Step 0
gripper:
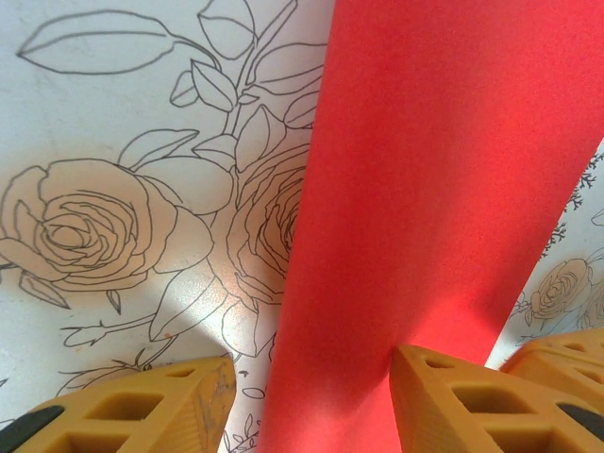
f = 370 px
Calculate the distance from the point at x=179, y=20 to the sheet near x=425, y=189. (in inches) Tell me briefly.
Roughly 2.1 in in a straight line.
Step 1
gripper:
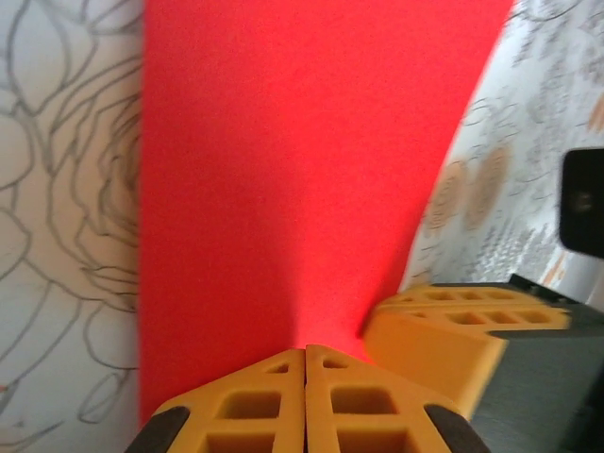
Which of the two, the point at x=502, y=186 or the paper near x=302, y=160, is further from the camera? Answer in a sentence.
It would be the point at x=502, y=186.
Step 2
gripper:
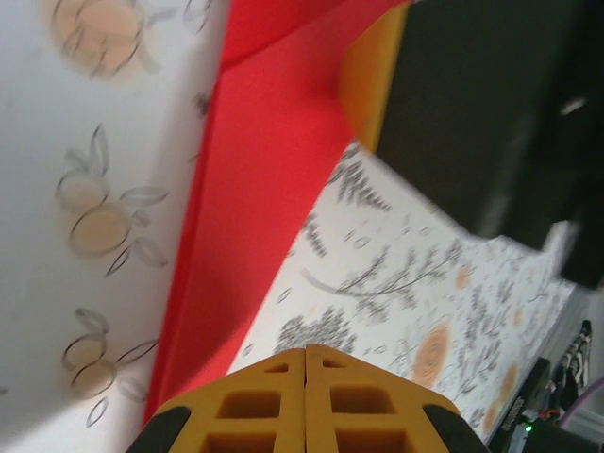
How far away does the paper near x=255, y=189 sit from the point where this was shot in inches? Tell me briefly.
4.4 in from the camera.
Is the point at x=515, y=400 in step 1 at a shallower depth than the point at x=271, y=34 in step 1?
No
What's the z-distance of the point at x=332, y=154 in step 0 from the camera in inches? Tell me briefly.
Depth: 2.7 in.
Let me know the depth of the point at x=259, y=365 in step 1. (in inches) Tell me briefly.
3.1 in, roughly.
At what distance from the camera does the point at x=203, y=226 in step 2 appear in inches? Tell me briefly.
4.0 in from the camera.
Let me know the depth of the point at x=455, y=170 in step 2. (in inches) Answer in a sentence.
It's about 3.3 in away.
